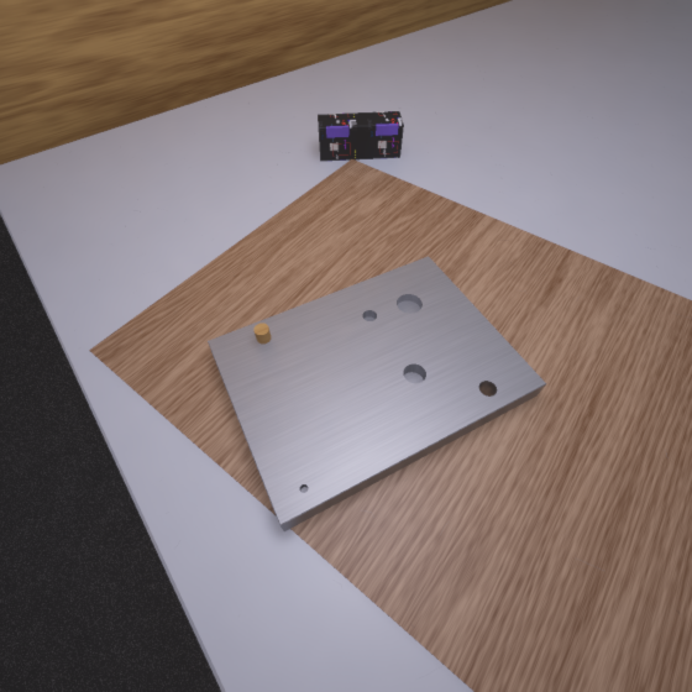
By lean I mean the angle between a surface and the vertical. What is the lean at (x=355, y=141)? ~0 degrees
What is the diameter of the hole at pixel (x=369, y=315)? ~0.010 metres
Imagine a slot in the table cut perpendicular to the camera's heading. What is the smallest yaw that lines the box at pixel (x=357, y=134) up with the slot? ~4 degrees
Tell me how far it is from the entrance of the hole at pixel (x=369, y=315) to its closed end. ~0.008 metres
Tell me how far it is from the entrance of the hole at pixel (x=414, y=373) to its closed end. ~0.010 metres
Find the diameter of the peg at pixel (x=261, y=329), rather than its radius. ~0.010 metres
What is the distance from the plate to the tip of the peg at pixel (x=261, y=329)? ~0.010 metres
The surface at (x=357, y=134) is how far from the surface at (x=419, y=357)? ~0.271 metres
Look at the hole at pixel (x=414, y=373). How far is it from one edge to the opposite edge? ~0.015 metres
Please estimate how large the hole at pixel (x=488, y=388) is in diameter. ~0.011 metres
